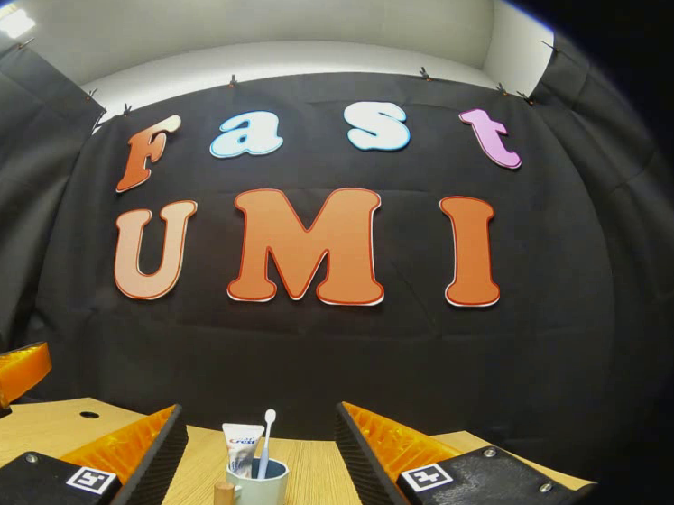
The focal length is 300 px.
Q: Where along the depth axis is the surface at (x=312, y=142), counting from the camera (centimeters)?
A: 78.3 cm
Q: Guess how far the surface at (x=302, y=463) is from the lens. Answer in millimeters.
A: 439 mm
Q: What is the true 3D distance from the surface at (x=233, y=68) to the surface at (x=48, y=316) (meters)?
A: 1.357 m
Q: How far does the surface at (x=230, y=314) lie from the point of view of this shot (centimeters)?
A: 63.0 cm
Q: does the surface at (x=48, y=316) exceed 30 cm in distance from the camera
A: Yes
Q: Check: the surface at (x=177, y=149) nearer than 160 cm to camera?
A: Yes
